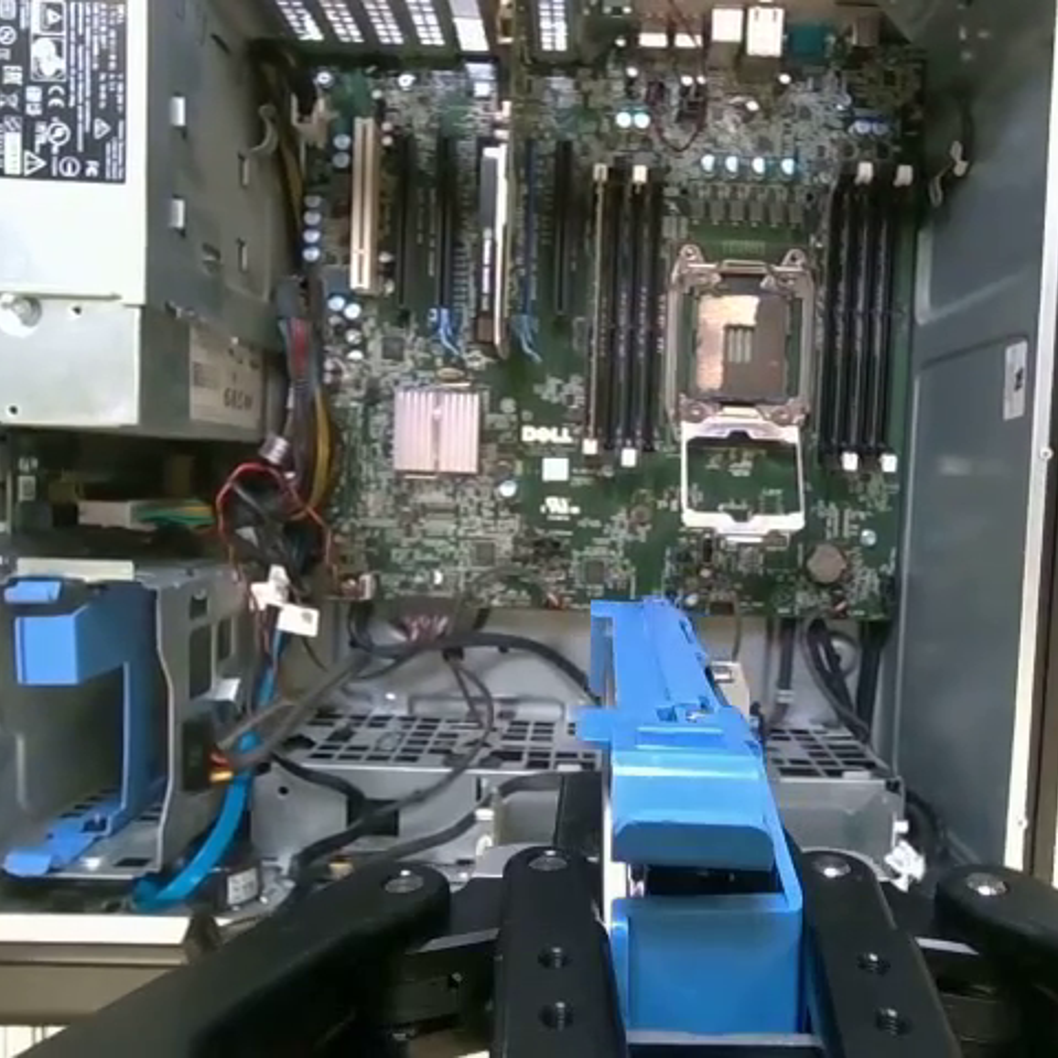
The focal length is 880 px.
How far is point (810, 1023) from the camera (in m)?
0.10
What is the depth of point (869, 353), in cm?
47.1
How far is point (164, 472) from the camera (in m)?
0.42
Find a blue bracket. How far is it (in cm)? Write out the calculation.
Location: (710, 959)
Edges: (611, 829), (774, 805)
Size in pixels = √((774 − 611)² + (829 − 805)²) = 165 px
Actual size ≈ 2.0 cm
Distance = focal length × actual size ÷ size in pixels = 880 × 2.0 ÷ 165 = 10.7 cm
